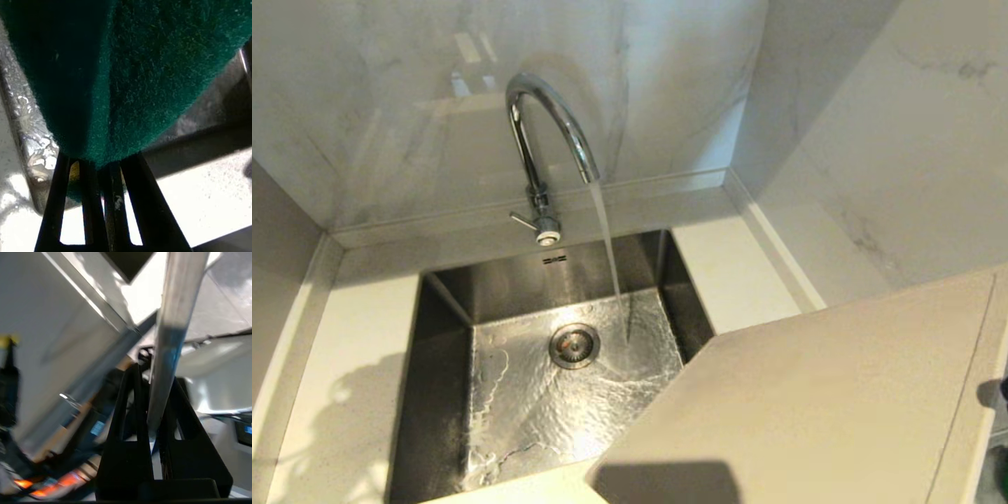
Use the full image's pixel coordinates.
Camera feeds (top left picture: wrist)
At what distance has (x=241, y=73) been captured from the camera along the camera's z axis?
2.321 feet

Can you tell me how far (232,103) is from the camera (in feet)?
2.291

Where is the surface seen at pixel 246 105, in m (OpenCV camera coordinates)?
(0.205, -0.034, 0.702)

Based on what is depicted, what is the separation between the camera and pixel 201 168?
0.445m

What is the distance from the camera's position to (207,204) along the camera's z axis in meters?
0.449

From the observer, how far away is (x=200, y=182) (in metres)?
0.443

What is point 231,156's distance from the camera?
1.505 ft

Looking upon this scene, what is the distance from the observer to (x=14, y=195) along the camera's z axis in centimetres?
37.0

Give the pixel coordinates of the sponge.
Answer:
(135, 33)

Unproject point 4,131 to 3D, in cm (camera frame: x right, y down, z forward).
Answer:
(-12.2, 0.5, 36.9)

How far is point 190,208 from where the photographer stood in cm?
44.5
